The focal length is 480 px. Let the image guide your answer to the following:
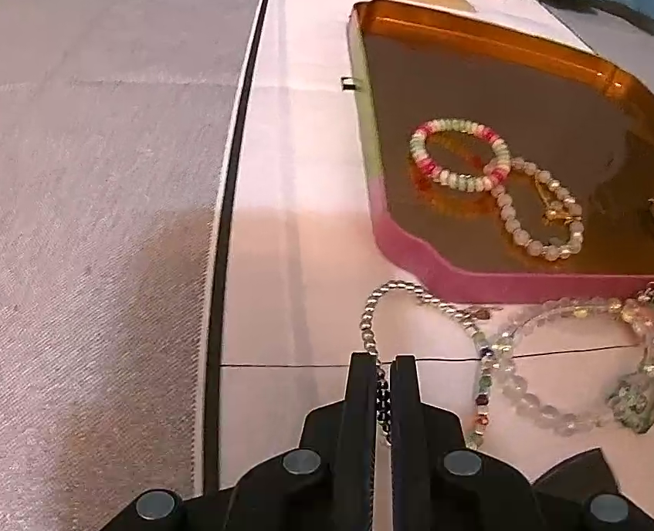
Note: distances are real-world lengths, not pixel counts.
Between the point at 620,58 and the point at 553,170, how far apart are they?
0.304 metres

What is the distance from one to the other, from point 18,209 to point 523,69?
0.339 m

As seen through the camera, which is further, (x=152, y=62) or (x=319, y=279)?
(x=152, y=62)

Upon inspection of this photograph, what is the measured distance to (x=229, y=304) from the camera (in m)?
0.154

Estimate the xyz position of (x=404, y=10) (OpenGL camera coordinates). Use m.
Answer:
(0.054, 0.193, -0.319)

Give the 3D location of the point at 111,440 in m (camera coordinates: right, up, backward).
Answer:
(-0.062, -0.049, -0.119)

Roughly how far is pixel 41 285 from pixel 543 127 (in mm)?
276

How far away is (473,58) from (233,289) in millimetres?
263

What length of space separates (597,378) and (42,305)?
0.197m

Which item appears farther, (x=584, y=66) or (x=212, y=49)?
(x=584, y=66)

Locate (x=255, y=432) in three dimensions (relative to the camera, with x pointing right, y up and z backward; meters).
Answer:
(-0.021, -0.047, -0.127)

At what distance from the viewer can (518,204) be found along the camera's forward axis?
0.669 feet

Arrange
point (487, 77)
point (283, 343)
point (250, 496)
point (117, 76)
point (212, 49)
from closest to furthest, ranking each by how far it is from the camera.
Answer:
point (250, 496), point (283, 343), point (117, 76), point (212, 49), point (487, 77)

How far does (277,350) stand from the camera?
146 mm

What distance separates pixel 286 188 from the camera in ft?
0.635

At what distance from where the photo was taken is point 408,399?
0.327ft

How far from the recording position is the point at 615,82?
0.337m

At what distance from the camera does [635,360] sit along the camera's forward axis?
0.155 metres

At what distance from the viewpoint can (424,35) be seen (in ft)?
1.073

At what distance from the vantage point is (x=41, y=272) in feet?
0.494

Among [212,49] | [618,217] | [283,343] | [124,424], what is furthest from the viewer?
[212,49]

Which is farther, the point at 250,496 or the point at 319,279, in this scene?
the point at 319,279

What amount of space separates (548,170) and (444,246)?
99 millimetres
